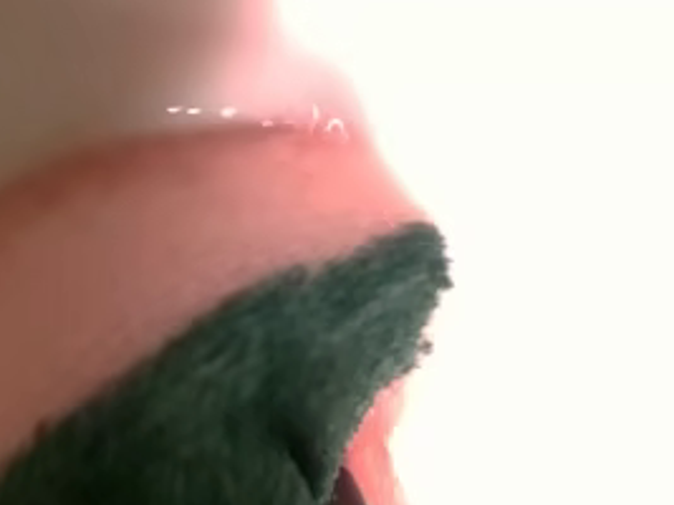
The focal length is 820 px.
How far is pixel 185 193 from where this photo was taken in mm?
81

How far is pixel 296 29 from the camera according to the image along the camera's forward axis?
0.084 metres

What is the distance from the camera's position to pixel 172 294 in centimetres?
7.5

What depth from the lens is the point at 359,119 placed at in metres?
0.089

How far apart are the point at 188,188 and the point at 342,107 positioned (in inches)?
0.75

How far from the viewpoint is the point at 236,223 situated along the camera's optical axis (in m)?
0.080

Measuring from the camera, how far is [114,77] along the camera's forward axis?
0.082 meters

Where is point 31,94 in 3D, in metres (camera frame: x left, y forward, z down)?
(0.031, 0.080, -0.016)

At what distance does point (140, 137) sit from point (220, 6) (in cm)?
1.6

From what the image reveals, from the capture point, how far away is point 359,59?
0.284ft

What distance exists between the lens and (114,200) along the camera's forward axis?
8.1 centimetres

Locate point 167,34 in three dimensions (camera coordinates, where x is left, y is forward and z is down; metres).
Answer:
(0.017, 0.081, -0.022)

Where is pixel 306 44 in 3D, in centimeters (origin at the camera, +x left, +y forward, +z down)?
(0.3, 8.5, -2.2)

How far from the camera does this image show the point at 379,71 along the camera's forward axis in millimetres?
88
